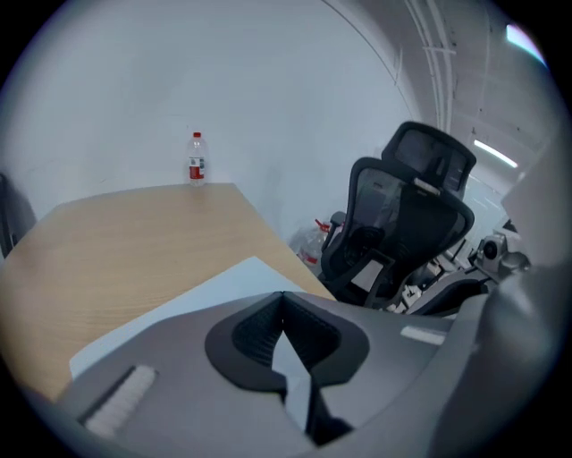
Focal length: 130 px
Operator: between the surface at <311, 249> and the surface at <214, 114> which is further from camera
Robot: surface at <311, 249>
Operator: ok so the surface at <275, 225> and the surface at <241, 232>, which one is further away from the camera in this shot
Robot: surface at <275, 225>
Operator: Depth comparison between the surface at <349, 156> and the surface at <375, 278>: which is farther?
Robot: surface at <349, 156>
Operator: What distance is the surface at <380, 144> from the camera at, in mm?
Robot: 1193
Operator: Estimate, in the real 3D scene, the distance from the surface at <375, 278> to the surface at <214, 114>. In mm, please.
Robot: 1022
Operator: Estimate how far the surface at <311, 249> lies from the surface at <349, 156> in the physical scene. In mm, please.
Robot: 859
